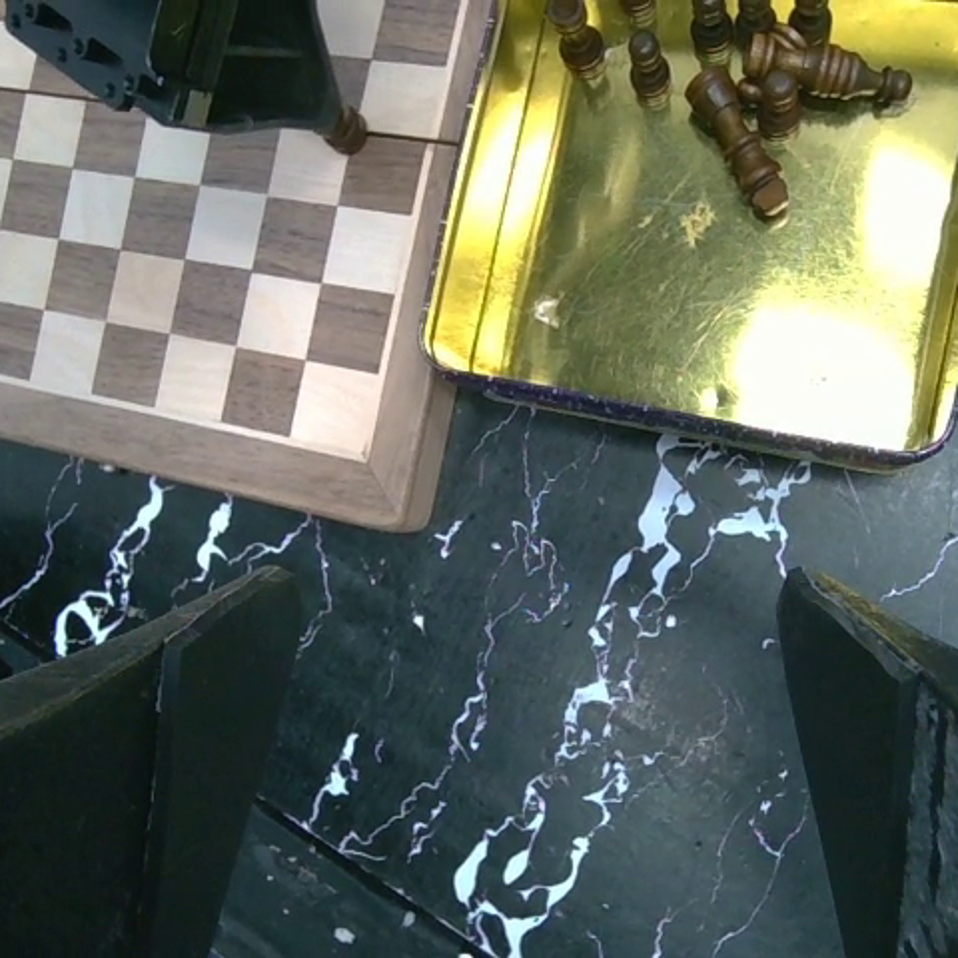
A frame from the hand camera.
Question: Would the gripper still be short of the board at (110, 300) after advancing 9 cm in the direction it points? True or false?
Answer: True.

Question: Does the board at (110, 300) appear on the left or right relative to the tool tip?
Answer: left

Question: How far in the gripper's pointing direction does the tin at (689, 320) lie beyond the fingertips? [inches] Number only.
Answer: 6.6

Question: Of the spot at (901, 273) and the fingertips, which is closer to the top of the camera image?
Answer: The spot at (901, 273).

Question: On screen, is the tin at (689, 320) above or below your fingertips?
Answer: Above.

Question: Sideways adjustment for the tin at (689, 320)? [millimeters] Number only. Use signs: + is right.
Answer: +51

